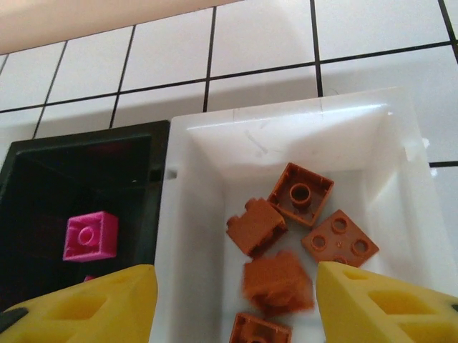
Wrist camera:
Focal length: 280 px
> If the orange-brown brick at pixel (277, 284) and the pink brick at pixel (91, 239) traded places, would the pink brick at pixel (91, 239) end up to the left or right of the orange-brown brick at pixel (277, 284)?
Right
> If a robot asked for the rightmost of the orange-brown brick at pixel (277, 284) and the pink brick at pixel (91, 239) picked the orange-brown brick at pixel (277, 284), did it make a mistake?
No
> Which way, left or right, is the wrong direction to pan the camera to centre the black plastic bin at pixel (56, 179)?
Right
